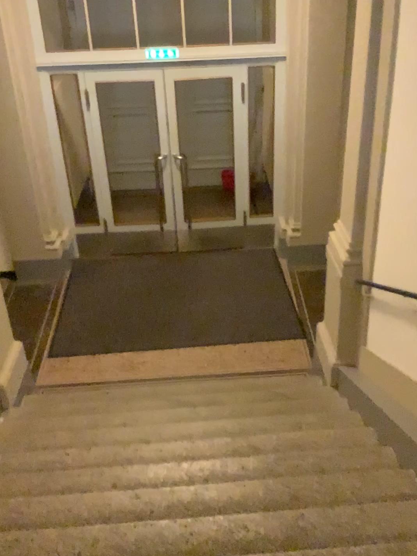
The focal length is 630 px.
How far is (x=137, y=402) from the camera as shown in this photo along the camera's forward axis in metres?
4.84

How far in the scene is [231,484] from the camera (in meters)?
3.21

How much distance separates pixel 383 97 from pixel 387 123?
163 millimetres

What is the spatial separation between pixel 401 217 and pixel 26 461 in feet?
8.55

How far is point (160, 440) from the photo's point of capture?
3947 millimetres

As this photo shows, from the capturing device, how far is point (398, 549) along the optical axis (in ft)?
8.05

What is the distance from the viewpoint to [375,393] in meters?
4.20

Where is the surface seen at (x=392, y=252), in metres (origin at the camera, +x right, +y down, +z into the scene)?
(1.13, -0.15, 3.80)

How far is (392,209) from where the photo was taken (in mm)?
3750

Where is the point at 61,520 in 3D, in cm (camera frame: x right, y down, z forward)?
(-68, 112, 292)

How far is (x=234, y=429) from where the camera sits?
413cm

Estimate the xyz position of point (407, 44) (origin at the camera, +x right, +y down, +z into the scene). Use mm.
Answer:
(1055, -1236, 3300)

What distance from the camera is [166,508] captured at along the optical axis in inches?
117

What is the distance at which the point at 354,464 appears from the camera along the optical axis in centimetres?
334
